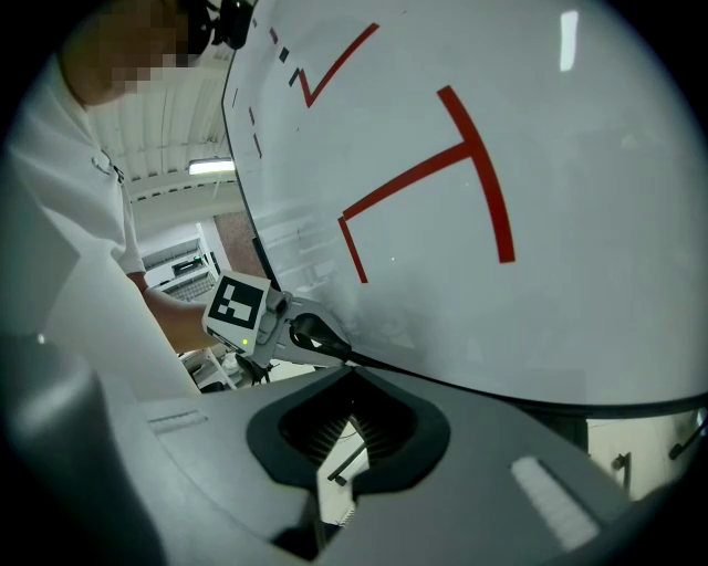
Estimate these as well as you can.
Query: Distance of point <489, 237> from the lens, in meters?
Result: about 0.090 m
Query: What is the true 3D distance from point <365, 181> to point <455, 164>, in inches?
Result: about 3.1 in
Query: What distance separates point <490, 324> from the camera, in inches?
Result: about 4.3 in
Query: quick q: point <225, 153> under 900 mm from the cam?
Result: no
